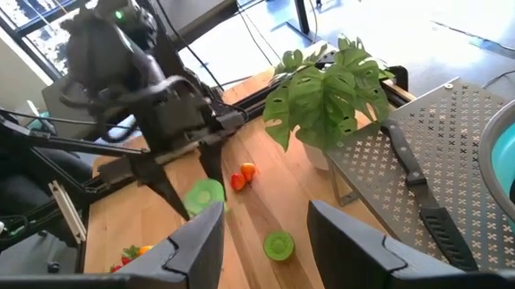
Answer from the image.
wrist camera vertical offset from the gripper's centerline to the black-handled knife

Down 3.8 inches.

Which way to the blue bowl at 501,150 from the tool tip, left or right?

Right.

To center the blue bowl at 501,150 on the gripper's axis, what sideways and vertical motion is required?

Right 8.5 inches, down 1.0 inches.

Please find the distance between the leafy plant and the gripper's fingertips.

11.7 inches.

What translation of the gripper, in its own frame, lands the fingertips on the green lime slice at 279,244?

Right 1.8 inches, down 8.7 inches, forward 10.8 inches.

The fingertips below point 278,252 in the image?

No.

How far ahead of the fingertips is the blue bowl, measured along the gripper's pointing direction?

5.7 inches.

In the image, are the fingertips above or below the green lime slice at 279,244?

Above.

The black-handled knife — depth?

11.3 inches.

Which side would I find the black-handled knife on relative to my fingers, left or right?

Right.

